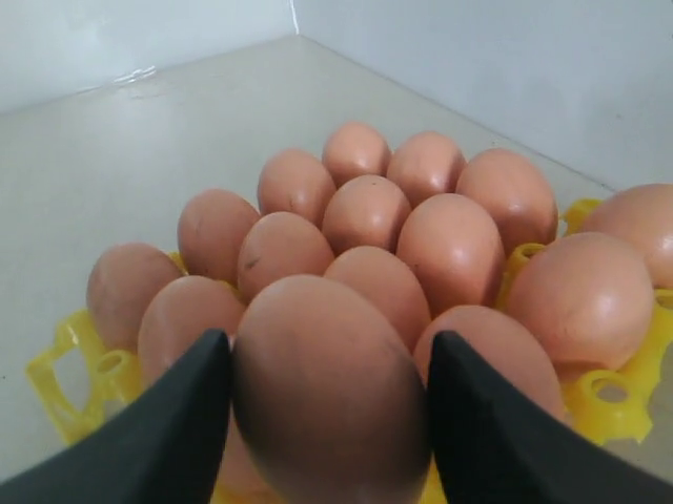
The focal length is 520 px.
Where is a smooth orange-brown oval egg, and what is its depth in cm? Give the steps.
Position in the image: (131, 272)
Endpoints: (97, 334), (153, 246)
Apparent size = sqrt((153 - 97)**2 + (334 - 246)**2) = 104 px
Actual size ~ 4.4 cm
Depth = focal length * actual size / apparent size = 520 * 4.4 / 104 = 22.0 cm
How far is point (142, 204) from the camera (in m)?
0.422
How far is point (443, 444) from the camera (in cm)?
10.5
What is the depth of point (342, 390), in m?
0.096
